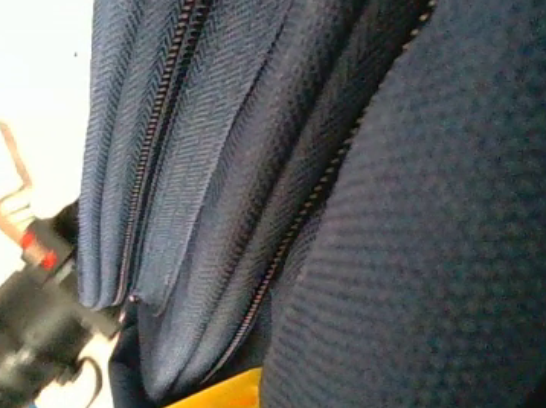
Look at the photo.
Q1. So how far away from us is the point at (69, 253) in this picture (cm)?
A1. 28.6 centimeters

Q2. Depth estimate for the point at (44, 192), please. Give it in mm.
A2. 881 millimeters

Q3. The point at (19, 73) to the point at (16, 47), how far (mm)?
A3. 46 millimeters

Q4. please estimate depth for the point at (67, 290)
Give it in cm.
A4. 29.4 centimeters

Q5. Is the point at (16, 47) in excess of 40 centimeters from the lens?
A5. Yes

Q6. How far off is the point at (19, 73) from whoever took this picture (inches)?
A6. 29.7 inches

